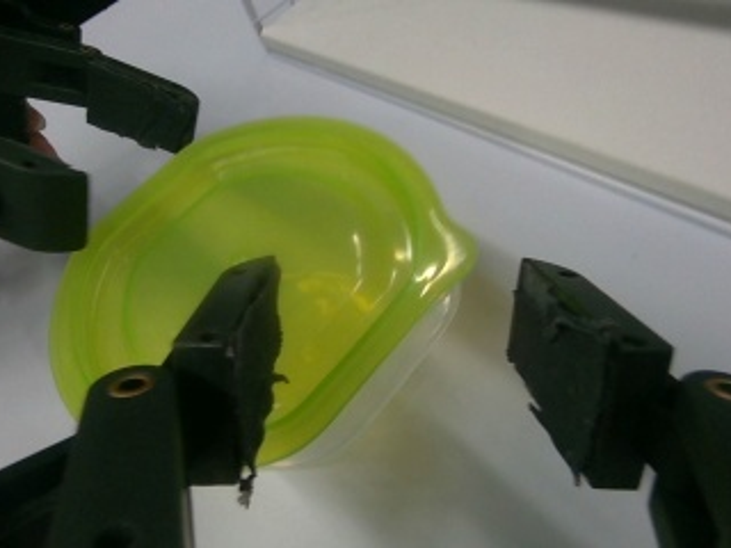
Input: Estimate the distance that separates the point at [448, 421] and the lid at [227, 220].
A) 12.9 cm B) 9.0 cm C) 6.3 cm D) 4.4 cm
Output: B) 9.0 cm
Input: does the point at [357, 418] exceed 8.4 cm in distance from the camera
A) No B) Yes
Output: B) Yes
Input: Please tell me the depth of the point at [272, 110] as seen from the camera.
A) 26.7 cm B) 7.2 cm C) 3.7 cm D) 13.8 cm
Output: A) 26.7 cm
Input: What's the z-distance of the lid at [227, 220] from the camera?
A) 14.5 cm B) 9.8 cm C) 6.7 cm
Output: A) 14.5 cm
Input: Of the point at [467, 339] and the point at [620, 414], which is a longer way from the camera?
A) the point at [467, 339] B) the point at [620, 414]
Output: A) the point at [467, 339]
